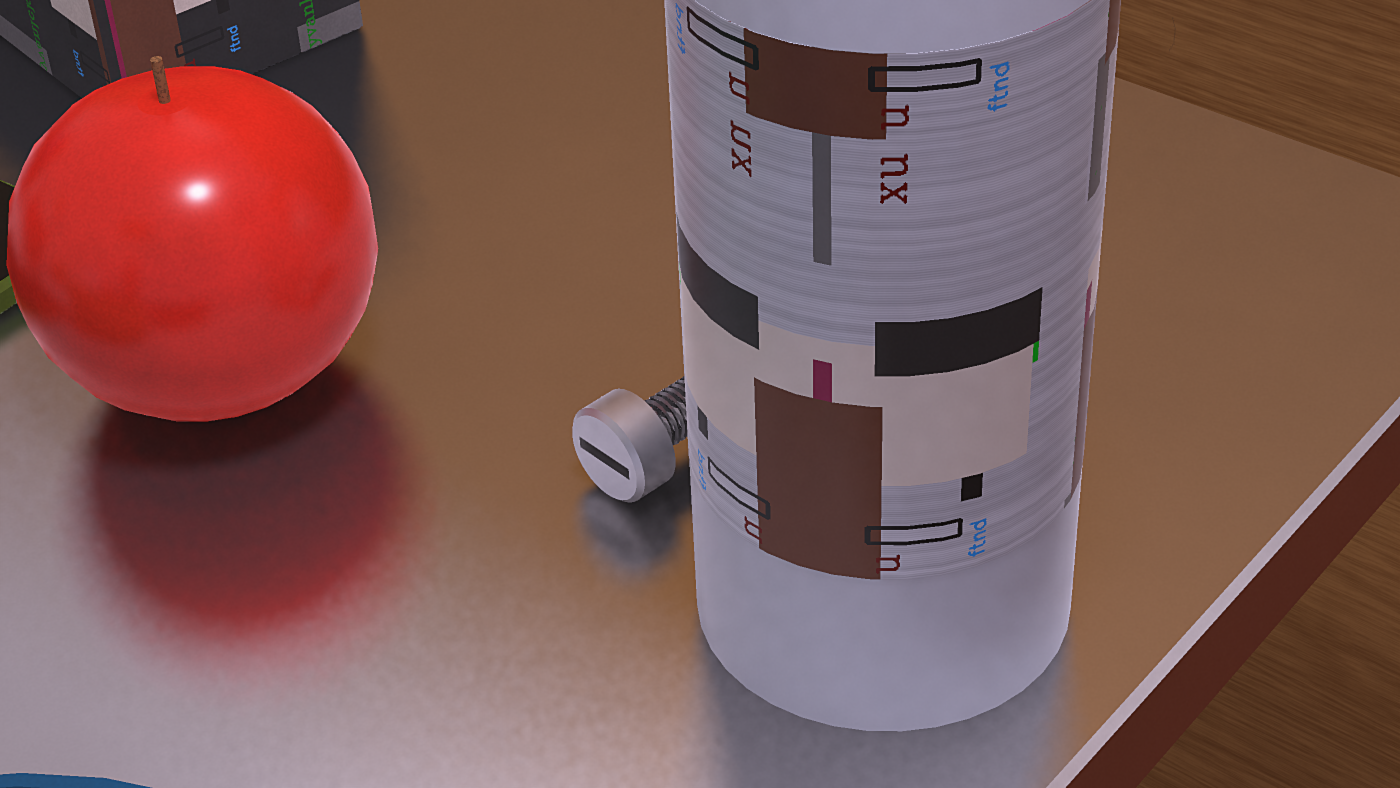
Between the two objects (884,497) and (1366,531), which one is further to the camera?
(1366,531)

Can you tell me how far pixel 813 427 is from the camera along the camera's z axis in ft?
1.365

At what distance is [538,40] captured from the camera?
66.8 cm

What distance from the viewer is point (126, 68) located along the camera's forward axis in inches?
24.80

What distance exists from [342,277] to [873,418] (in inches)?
5.96

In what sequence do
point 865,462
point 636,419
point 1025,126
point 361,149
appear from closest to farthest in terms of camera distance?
point 1025,126 → point 865,462 → point 636,419 → point 361,149

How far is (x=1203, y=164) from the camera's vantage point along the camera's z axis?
1.992ft

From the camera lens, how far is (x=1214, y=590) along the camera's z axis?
0.487 m

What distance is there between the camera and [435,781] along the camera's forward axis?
454 mm

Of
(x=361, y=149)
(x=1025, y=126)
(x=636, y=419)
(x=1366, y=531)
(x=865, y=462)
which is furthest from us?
(x=1366, y=531)

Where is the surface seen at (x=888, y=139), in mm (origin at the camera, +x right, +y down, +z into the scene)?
(30, -40, 376)

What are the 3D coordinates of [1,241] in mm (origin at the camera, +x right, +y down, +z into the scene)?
(-171, -37, 586)

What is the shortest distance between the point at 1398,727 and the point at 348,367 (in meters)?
0.429

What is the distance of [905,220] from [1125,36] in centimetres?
37.5

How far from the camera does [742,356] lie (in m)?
0.417

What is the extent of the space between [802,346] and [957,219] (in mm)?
37

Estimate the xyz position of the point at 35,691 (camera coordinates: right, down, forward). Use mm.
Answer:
(-132, 59, 477)

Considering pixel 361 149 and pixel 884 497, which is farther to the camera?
pixel 361 149

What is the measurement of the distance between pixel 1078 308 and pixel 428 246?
0.220m

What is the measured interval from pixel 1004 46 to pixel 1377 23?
1.133ft

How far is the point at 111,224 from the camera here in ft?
1.618

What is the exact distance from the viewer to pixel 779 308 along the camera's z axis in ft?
1.324

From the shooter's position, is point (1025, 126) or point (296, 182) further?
point (296, 182)
